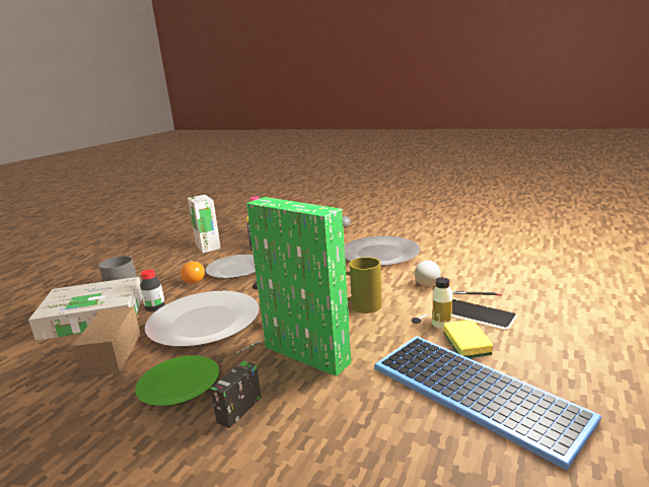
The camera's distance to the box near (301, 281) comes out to 0.863 m.
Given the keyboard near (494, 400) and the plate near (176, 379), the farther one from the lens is the plate.
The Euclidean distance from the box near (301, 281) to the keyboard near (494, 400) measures 0.383 m.
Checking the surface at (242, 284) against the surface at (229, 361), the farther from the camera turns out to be the surface at (242, 284).
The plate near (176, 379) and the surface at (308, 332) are 0.267 m apart.
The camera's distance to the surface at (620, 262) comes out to 1.258 m.
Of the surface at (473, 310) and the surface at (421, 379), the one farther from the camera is the surface at (473, 310).
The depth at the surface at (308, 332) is 0.896 m.
